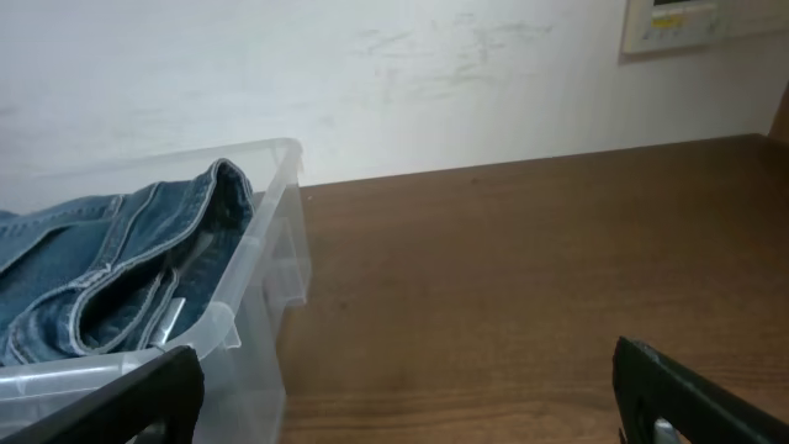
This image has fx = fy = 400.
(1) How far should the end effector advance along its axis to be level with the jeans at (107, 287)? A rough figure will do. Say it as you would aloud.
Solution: Ten centimetres
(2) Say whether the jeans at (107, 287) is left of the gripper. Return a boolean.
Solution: True
